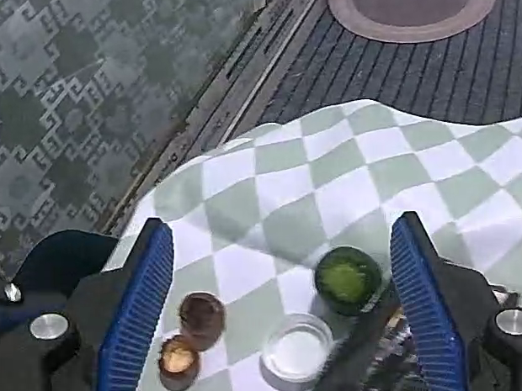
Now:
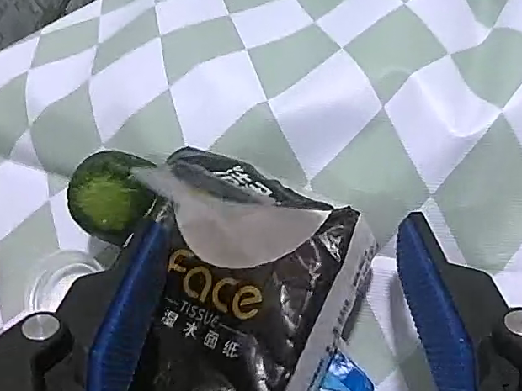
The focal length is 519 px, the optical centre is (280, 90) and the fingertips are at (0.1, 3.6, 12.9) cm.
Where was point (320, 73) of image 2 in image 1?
[489, 204]
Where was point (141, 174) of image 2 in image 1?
[371, 265]
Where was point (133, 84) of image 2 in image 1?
[351, 200]
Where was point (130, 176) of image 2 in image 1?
[364, 265]
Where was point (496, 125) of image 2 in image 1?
out of view
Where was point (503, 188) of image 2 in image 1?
out of view
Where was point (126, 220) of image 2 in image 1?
[359, 295]
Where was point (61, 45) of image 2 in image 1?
[277, 159]
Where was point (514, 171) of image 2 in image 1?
out of view
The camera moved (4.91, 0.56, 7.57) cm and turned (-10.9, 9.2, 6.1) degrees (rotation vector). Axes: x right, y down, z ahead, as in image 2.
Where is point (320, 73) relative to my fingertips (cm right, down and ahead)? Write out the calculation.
In image 1: (489, 204)
Lens distortion: too large to triangulate
Depth by eye ≈ 16.4 cm
Right of the camera = (x − centre x) × depth ÷ focal length = (320 − 280) × 16.4 ÷ 519 = 1.3 cm
Down from the camera = (y − centre y) × depth ÷ focal length = (73 − 90) × 16.4 ÷ 519 = -0.5 cm
From the fingertips = (right, down, depth) − fingertips = (1.3, -0.5, 16.4) − (0.1, 3.6, 12.9) = (1.2, -4.1, 3.5) cm
Is that point where the fingertips would close? no
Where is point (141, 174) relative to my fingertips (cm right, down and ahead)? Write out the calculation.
In image 1: (371, 265)
Lens distortion: too large to triangulate
Depth by eye ≈ 13.8 cm
Right of the camera = (x − centre x) × depth ÷ focal length = (141 − 280) × 13.8 ÷ 519 = -3.7 cm
Down from the camera = (y − centre y) × depth ÷ focal length = (174 − 90) × 13.8 ÷ 519 = 2.2 cm
From the fingertips = (right, down, depth) − fingertips = (-3.7, 2.2, 13.8) − (0.1, 3.6, 12.9) = (-3.8, -1.4, 0.9) cm
Is that point where the fingertips would close? maybe
